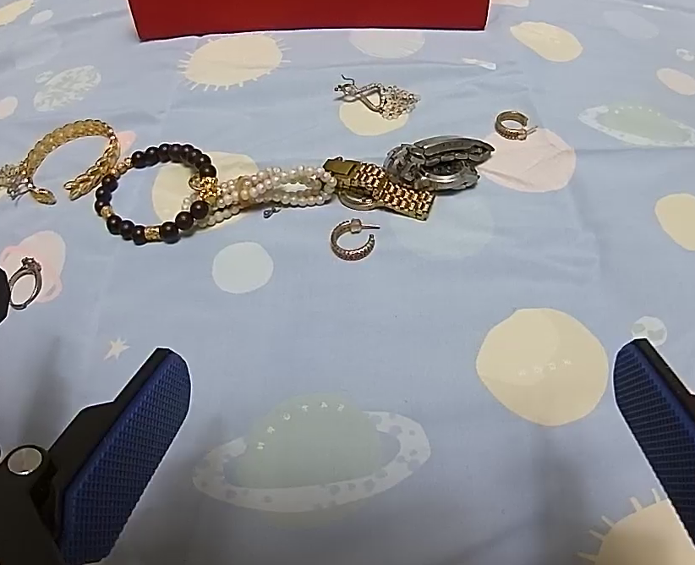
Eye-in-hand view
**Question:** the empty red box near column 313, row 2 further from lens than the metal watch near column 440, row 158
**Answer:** yes

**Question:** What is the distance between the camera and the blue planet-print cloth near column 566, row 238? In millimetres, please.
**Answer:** 201 millimeters

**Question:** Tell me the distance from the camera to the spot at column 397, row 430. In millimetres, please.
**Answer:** 164 millimeters

